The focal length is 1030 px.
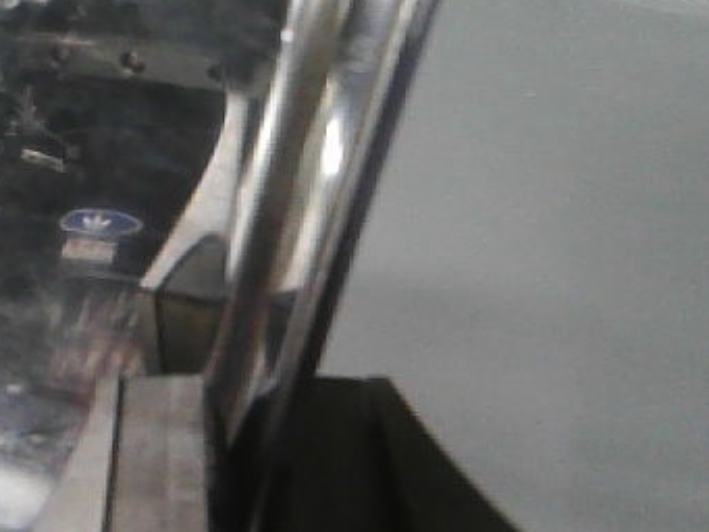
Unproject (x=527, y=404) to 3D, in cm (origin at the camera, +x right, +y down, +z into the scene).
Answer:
(18.2, 14.7, 115.5)

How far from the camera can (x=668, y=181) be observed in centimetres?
119.4

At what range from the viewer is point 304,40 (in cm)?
13.4

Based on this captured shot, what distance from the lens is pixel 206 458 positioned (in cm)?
9.7

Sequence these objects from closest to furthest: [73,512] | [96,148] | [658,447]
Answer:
1. [73,512]
2. [96,148]
3. [658,447]

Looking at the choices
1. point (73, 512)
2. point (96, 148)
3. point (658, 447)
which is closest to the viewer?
point (73, 512)

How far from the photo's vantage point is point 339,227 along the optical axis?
0.324 feet

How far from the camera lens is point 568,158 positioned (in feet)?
3.859

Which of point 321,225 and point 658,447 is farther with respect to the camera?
point 658,447

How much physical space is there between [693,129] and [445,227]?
0.998 feet

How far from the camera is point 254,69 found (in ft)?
0.547

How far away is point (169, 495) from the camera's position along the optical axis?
0.093m

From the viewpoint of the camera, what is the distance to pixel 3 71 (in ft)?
0.589

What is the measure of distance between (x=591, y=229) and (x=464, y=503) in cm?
110.4

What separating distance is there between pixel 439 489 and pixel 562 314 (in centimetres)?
107.0

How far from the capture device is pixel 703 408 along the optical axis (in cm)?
116.4

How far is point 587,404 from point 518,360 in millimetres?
86

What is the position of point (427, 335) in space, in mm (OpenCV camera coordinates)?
(79, 76, 1164)

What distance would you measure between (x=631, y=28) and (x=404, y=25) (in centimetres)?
119.4

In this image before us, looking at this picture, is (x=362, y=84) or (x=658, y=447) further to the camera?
(x=658, y=447)

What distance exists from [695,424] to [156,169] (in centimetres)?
107.7

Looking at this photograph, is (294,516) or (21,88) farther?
(21,88)

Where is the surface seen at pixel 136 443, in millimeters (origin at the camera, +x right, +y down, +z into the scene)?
(-21, 17, 99)
